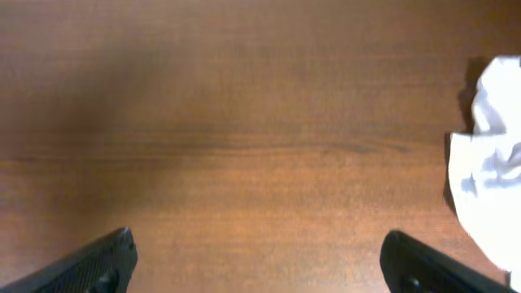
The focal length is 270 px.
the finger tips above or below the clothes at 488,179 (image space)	below
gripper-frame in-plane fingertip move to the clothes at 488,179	26 centimeters to the right, 9 centimeters down
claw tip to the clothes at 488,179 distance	33 centimeters
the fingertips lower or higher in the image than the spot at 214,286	higher
